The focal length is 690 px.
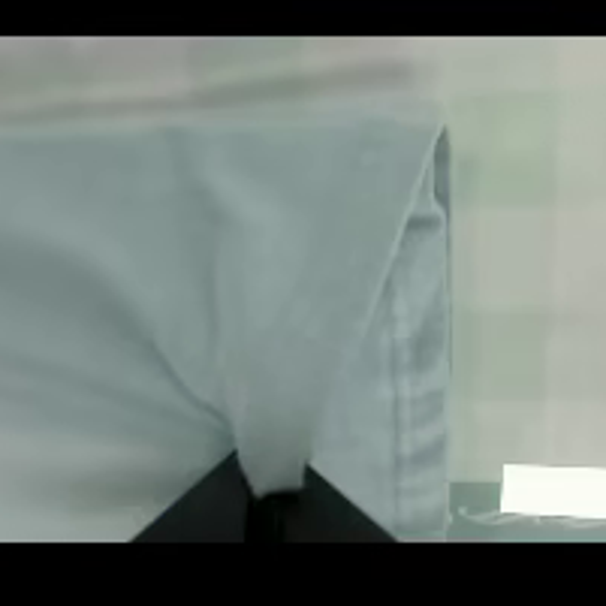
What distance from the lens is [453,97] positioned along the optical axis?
23.4cm

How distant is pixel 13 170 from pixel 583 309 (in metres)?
0.216

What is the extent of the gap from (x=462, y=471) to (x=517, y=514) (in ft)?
0.102

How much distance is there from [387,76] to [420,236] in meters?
0.056

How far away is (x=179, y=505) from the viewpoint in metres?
0.145

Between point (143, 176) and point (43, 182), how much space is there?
0.127ft

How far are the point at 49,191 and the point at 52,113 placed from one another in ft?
0.094

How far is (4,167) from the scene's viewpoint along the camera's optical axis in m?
0.257

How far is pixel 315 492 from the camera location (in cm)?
15.4

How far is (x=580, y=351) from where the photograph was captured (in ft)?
0.863

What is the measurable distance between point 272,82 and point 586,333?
14.4cm

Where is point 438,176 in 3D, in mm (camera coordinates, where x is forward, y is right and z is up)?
(245, 47, 44)

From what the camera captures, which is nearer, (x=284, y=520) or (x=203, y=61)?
(x=284, y=520)

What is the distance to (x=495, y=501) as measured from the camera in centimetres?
29.6

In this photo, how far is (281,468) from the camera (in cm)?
17.2

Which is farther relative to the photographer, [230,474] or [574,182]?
[574,182]

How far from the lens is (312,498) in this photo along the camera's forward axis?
0.493 ft

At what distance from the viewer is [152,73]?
243 millimetres

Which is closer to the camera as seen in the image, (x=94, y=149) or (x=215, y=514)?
(x=215, y=514)

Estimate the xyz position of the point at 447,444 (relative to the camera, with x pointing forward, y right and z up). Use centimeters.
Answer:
(28.4, 5.9, -5.8)

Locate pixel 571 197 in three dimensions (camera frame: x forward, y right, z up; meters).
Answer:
(0.242, 0.090, 0.035)
